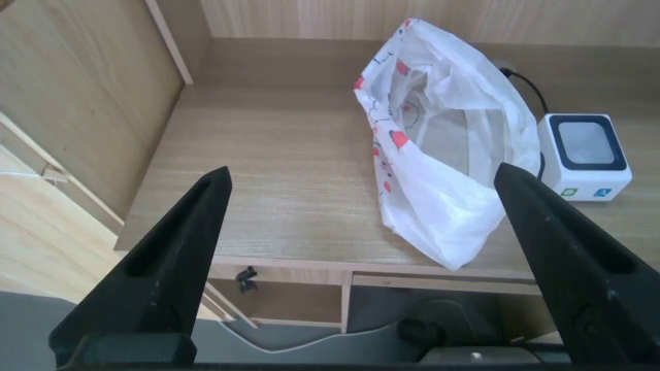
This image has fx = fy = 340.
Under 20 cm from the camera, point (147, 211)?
No.

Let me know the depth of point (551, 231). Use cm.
9.3

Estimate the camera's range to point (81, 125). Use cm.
41.0

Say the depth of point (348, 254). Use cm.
42.9

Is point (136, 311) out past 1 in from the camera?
Yes.

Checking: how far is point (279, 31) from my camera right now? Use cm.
66.2

